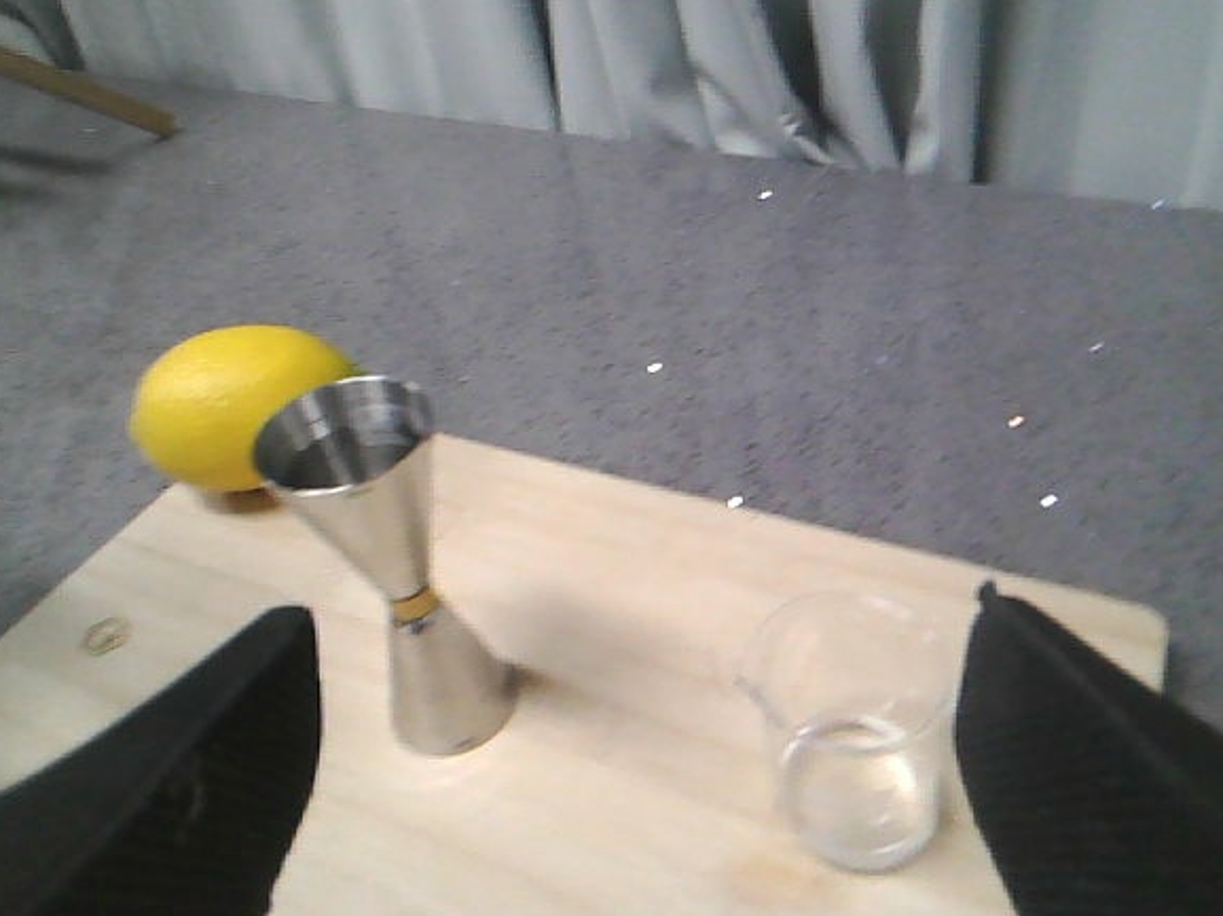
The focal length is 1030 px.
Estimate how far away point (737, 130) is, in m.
0.678
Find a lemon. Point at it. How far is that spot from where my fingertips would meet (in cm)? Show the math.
Where the fingertips would meet: pixel (661, 673), depth: about 11.7 cm
Lemon: pixel (212, 388), depth: about 39.2 cm
Forward = object depth - fingertip depth = 39.2 - 11.7 = 27.5 cm
Right of the fingertips: about -16.7 cm
Down from the fingertips: about -3.3 cm
Distance = sqrt(forward^2 + right^2 + down^2) = sqrt(27.5^2 + (-16.7)^2 + (-3.3)^2) = 32.3 cm
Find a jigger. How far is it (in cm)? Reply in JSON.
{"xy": [343, 451], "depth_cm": 28.4}
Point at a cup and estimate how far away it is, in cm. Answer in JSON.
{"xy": [866, 754], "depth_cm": 26.3}
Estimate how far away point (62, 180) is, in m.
0.754
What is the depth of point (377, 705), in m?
0.340
